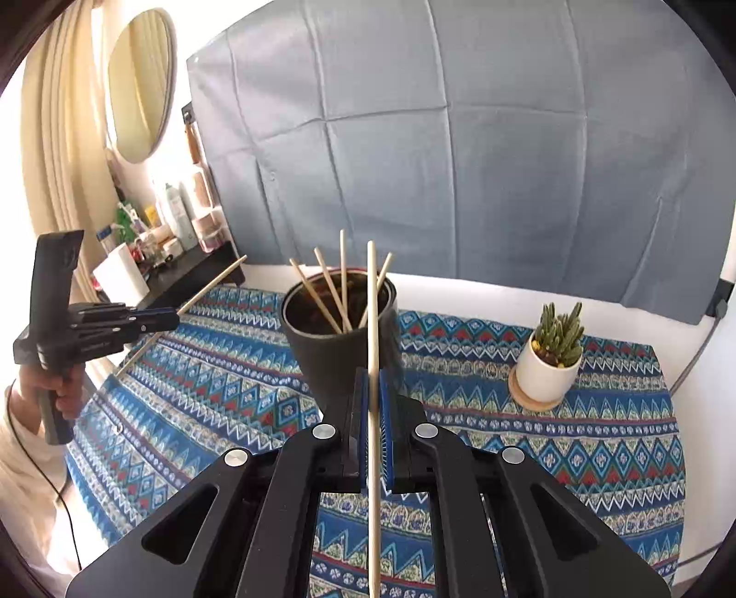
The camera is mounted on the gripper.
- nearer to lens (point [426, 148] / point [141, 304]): point [426, 148]
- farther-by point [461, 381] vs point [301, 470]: 28.5 centimeters
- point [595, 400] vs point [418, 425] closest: point [418, 425]
